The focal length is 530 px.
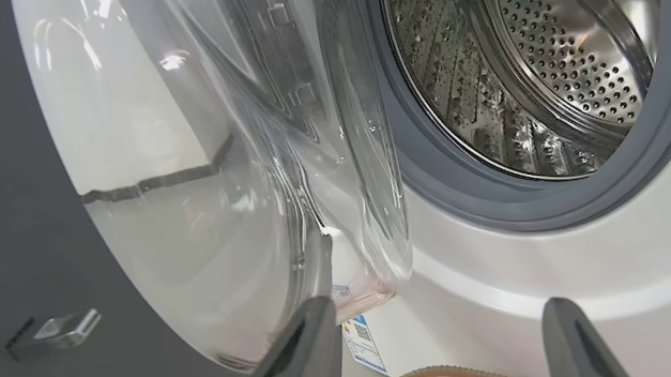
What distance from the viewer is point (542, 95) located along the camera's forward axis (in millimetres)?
717

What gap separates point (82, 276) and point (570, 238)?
0.344 metres

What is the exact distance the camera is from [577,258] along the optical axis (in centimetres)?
39.8

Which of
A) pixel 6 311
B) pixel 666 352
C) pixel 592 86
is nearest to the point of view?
pixel 6 311

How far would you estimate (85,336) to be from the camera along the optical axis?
6.84 inches

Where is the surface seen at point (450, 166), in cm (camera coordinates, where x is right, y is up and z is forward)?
(10.9, 2.1, 49.4)

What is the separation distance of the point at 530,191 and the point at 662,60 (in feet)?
0.555

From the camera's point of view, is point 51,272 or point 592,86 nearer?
point 51,272

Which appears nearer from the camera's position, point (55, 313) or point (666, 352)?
point (55, 313)

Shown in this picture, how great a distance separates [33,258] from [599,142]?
69.5cm

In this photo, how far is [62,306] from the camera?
6.61 inches

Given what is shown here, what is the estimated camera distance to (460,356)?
0.555 m

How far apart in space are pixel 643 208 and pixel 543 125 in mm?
387

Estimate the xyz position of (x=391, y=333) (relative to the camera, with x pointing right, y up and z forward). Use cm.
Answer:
(6.9, -18.1, 64.2)

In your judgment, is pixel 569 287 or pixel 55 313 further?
pixel 569 287

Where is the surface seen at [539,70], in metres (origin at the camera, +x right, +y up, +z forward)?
(0.282, 0.164, 0.704)

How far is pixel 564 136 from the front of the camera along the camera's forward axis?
69.8cm

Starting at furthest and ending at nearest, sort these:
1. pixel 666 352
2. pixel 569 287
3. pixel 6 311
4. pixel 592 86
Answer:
pixel 592 86 → pixel 569 287 → pixel 666 352 → pixel 6 311

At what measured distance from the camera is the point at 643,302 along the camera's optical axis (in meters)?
0.354

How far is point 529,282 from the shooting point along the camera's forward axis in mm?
448

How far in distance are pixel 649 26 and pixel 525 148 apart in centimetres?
20.9

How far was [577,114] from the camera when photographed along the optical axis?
700 mm

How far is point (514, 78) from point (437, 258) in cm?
33.0
